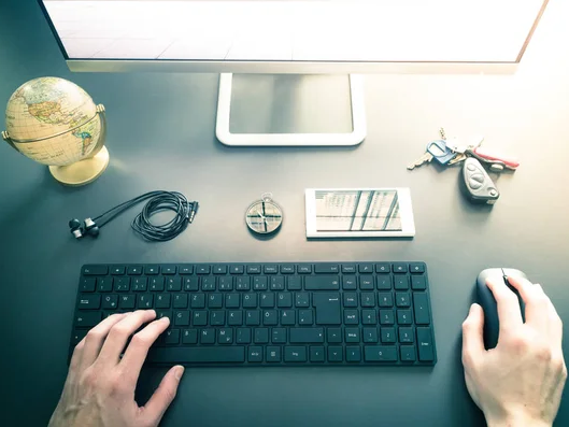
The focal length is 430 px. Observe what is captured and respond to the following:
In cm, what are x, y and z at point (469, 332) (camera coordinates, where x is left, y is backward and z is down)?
(-27, -63, 18)

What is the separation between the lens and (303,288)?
67 cm

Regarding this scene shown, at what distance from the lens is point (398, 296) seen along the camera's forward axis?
0.66 m

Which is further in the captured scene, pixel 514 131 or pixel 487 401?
pixel 514 131

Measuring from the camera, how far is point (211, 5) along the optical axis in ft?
1.89

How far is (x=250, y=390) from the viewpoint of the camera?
0.62 meters

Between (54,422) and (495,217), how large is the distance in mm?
741

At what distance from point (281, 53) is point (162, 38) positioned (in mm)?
173

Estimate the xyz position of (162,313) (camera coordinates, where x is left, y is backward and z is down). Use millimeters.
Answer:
(186, -655, 153)

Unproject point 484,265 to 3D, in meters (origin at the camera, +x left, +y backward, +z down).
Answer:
(-0.32, -0.69, 0.08)

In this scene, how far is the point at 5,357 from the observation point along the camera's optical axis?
25.6 inches

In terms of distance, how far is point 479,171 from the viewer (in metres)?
0.74

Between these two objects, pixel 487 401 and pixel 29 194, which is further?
pixel 29 194

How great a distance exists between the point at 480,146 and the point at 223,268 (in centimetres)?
50

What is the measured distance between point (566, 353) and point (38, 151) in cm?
85

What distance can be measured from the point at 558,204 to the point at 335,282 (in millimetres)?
414

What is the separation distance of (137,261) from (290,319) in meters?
0.27

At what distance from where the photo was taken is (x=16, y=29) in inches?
34.5

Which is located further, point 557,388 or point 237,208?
point 237,208

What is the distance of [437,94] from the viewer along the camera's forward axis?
0.83 metres

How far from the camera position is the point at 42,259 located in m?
0.71
